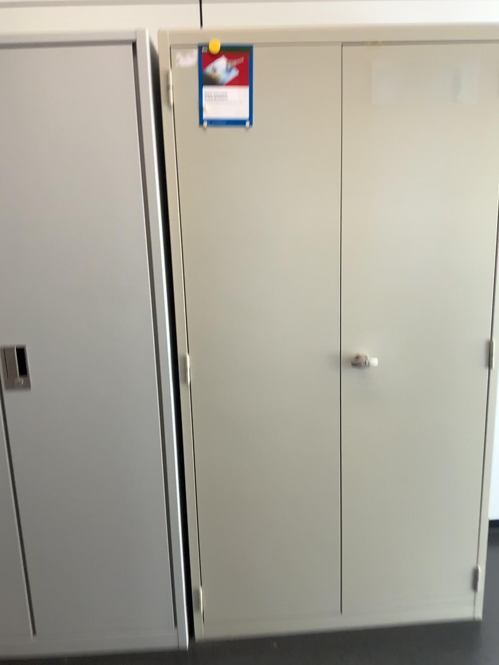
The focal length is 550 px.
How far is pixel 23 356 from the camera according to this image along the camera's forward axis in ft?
5.32

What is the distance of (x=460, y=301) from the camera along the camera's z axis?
1698mm

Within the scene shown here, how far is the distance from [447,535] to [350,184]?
3.94 feet

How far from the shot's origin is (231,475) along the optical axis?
177cm

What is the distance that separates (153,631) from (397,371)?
1.17 m

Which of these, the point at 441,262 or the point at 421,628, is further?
the point at 421,628

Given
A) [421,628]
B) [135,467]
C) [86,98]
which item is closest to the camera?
[86,98]

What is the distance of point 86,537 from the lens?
1755mm

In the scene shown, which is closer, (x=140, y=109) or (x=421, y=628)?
(x=140, y=109)

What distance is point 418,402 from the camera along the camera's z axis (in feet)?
5.77

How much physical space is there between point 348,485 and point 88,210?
1168 millimetres

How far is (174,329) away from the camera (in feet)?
5.43

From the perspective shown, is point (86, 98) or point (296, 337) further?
point (296, 337)

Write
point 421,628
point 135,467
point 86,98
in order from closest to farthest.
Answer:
point 86,98, point 135,467, point 421,628

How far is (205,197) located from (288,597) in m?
1.34

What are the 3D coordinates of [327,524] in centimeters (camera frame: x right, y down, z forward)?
(25, 64, 183)

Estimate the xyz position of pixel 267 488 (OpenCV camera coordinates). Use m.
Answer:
(0.06, 0.51, 1.79)

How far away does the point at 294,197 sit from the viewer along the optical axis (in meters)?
1.60

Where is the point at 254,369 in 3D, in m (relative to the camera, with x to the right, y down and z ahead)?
(0.01, 0.12, 1.70)

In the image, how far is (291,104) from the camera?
1547mm

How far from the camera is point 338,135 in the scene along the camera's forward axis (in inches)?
61.9

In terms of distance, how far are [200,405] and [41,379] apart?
48cm

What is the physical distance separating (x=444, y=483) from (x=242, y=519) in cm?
68
